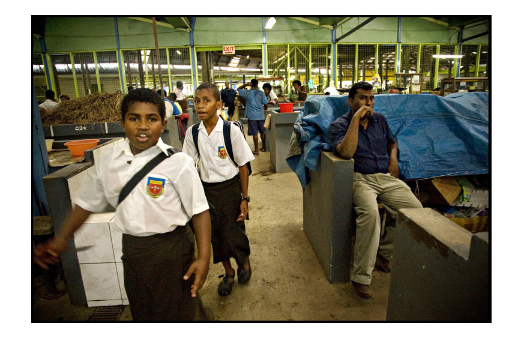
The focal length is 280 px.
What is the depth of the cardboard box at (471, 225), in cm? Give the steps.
Edges: (449, 218), (488, 217)
Actual span ≈ 36.1 cm
Span in the image = √((488 − 449)² + (218 − 217)²) = 39 px
Distance from the camera = focal length × actual span ÷ span in the image = 280 × 36.1 ÷ 39 = 259.2 cm
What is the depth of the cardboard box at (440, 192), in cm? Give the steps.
Edges: (424, 187), (461, 187)
Actual span ≈ 34.5 cm
Span in the image = 461 − 424 = 37 px
Distance from the camera = focal length × actual span ÷ span in the image = 280 × 34.5 ÷ 37 = 261.1 cm
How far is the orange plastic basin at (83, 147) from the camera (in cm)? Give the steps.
Edges: (64, 144), (99, 140)
Actual span ≈ 34.9 cm
Span in the image = √((99 − 64)² + (144 − 140)²) = 35 px
Distance from the camera = focal length × actual span ÷ span in the image = 280 × 34.9 ÷ 35 = 279.2 cm
